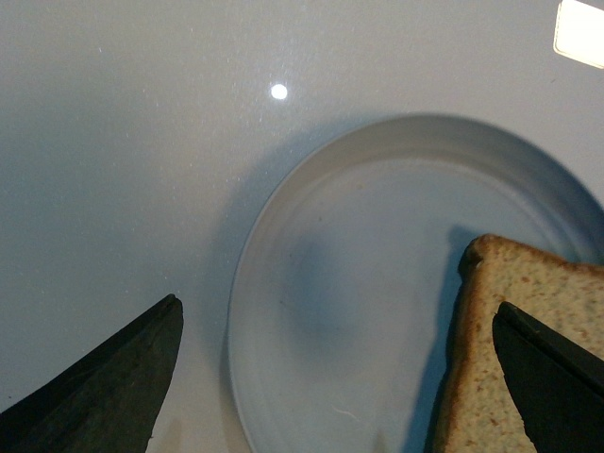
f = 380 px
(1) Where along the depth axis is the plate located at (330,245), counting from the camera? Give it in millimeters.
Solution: About 182 mm
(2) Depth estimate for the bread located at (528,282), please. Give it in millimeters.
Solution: About 170 mm
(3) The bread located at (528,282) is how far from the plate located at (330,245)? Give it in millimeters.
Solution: About 92 mm
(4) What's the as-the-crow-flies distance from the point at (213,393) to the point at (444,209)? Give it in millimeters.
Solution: About 143 mm
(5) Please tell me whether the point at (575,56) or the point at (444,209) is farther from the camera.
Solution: The point at (575,56)
